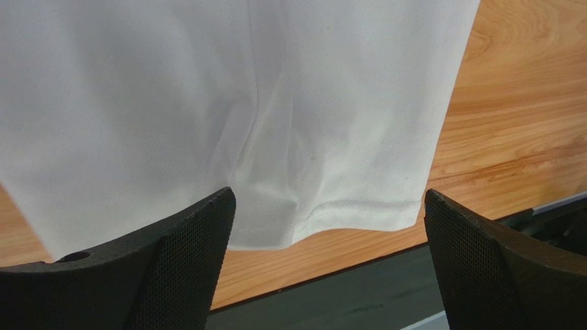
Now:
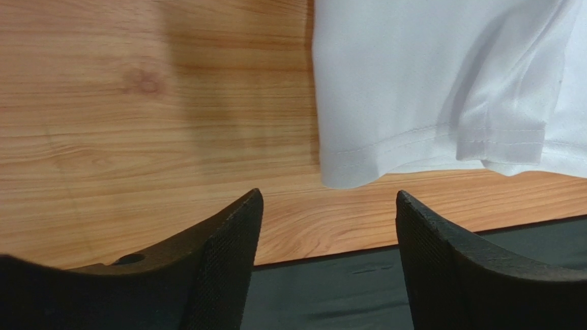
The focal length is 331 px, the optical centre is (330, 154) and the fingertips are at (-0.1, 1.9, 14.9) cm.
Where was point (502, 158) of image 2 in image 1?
[244, 245]
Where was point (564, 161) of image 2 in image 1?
[356, 218]
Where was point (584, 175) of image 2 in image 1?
[375, 228]
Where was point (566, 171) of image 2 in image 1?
[360, 226]
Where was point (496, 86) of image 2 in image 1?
[236, 172]
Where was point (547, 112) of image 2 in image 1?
[290, 192]
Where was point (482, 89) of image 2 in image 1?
[227, 174]
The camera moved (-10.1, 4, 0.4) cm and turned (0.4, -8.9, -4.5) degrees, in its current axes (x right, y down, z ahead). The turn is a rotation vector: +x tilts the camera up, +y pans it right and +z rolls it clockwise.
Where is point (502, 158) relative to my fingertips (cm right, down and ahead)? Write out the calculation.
Match in image 1: (244, 245)
Lens distortion: small
Without the rotation = (244, 245) rotated by (-0.4, 8.9, 4.5) degrees = (290, 240)
Shift in x = 290 - 502 = -212 px
Pixels from centre = 290 - 330 = -40 px
Depth = (focal length · move right - pixels from centre · move ahead) / shift = (331 · (-10.1) - (-40) · 0.4) / (-212) = (-3343.1 - (-16)) / (-212) = -3327.1 / (-212) = 15.7 cm
Right of the camera = (x - centre x) · depth / focal length = (502 - 330) · 15.7 / 331 = 8.2 cm
Down from the camera = (y - centre y) · depth / focal length = (158 - 154) · 15.7 / 331 = 0.2 cm
From the fingertips = (right, down, depth) - fingertips = (8.2, 0.2, 15.7) - (-0.1, 1.9, 14.9) = (8.3, -1.7, 0.8) cm
Would the fingertips close on that exact spot? no
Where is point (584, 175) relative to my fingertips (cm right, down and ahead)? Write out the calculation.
Match in image 1: (375, 228)
Lens distortion: small
Without the rotation = (375, 228) rotated by (-0.4, 8.9, 4.5) degrees = (423, 238)
Shift in x = 423 - 584 = -161 px
Pixels from centre = 423 - 330 = 93 px
Depth = (focal length · move right - pixels from centre · move ahead) / shift = (331 · (-10.1) - 93 · 0.4) / (-161) = (-3343.1 - 37.2) / (-161) = -3380.3 / (-161) = 21.0 cm
Right of the camera ≈ 16.3 cm
Down from the camera ≈ 1.3 cm
From the fingertips = (right, down, depth) - fingertips = (16.3, 1.3, 21.0) - (-0.1, 1.9, 14.9) = (16.4, -0.6, 6.1) cm
Would the fingertips close on that exact spot? no
